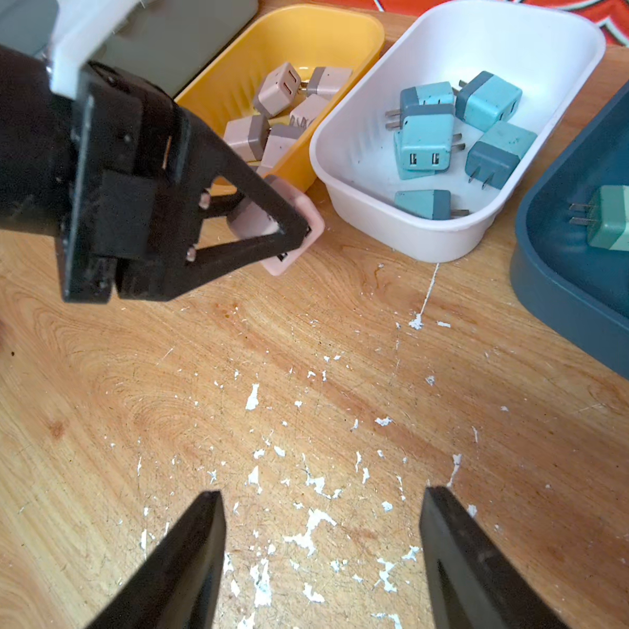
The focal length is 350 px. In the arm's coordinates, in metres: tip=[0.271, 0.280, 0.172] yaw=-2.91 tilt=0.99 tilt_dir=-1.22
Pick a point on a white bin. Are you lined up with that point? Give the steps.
White bin: at (537, 46)
Where the gripper would land if it went straight down: (367, 516)
Offset right in the image ≈ 0.189 m
Offset up in the image ≈ 0.369 m
Image right, in the arm's axes = (cos(yaw), sin(yaw)) = (cos(-2.91), sin(-2.91)) = (-0.973, -0.230)
Image up, in the arm's axes = (-sin(yaw), cos(yaw)) = (0.230, -0.973)
Move = offset right × image right + offset up × image up = 0.189 × (-0.973, -0.230) + 0.369 × (0.230, -0.973) = (-0.099, -0.403) m
Target = tip + move = (0.271, 0.280) + (-0.099, -0.403) = (0.172, -0.123) m
Distance to move = √((-0.099)² + (-0.403)²) = 0.415 m
Lined up (within 0.02 m)? 0.415 ≥ 0.02, so no
